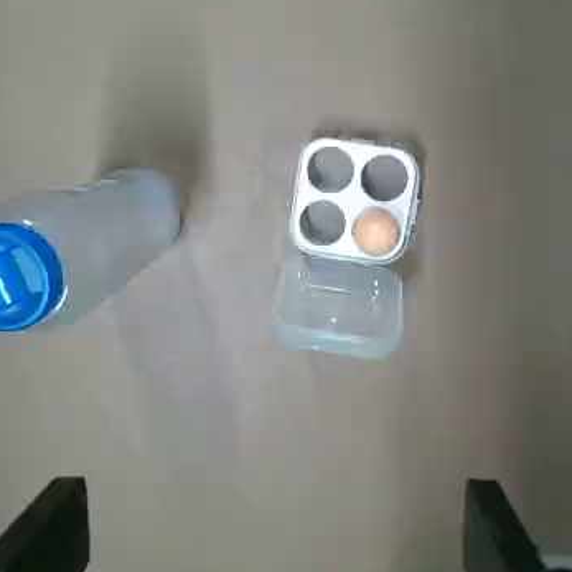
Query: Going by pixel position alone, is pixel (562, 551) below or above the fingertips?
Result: Below
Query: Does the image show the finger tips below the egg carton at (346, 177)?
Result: Yes
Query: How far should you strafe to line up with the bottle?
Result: 149mm to the left
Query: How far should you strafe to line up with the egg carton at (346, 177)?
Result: 30mm to the right
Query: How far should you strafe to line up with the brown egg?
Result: 53mm to the right
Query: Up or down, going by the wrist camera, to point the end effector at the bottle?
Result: Up
